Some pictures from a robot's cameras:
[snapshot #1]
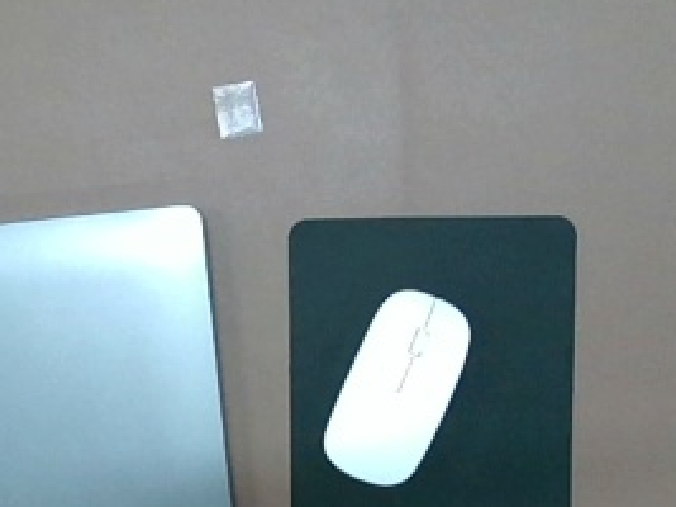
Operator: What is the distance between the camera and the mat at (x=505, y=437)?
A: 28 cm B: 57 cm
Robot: B: 57 cm
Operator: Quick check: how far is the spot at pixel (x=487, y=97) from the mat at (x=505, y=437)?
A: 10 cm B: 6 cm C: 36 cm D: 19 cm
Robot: D: 19 cm
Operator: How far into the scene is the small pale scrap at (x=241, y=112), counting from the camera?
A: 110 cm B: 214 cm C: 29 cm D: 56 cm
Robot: D: 56 cm
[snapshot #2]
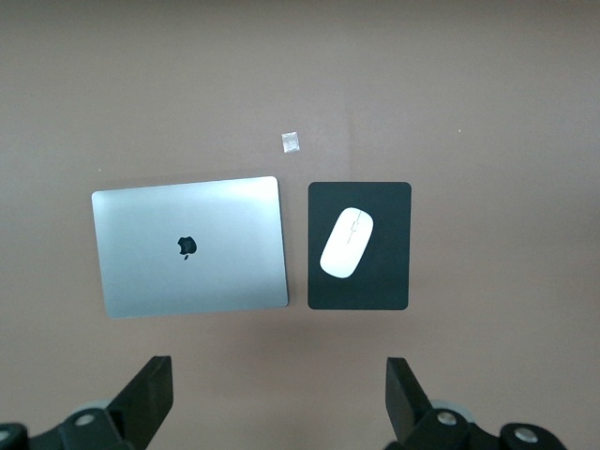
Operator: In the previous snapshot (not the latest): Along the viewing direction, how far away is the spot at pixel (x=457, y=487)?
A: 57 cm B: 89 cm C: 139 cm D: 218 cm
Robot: A: 57 cm
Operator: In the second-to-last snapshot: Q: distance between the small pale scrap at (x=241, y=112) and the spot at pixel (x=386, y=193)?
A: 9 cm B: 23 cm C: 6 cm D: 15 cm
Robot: A: 9 cm
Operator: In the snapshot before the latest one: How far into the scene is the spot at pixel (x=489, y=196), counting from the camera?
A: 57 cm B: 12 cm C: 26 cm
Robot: A: 57 cm
